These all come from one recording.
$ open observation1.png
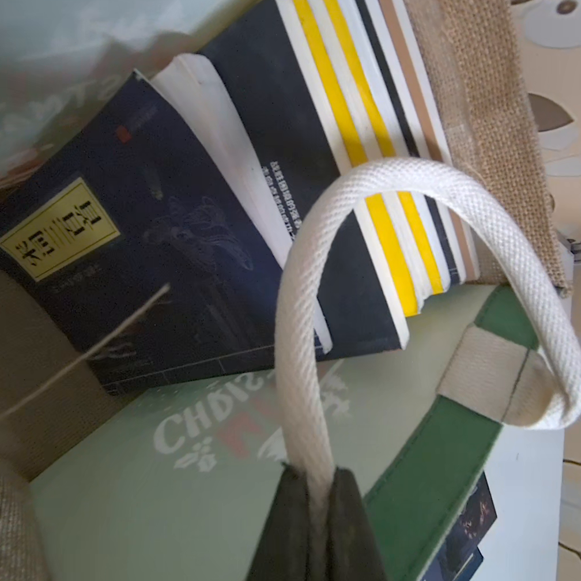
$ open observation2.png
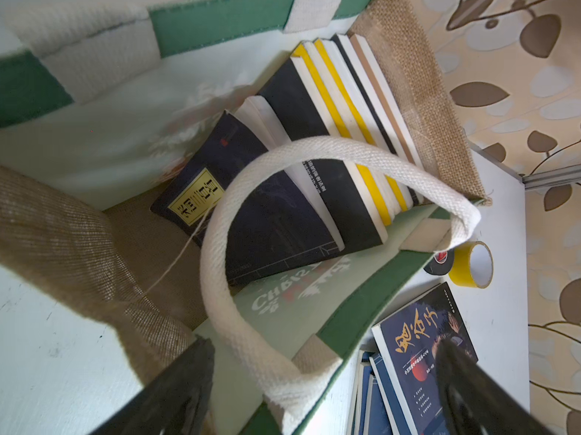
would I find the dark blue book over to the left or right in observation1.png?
left
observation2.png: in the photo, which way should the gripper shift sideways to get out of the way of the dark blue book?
left
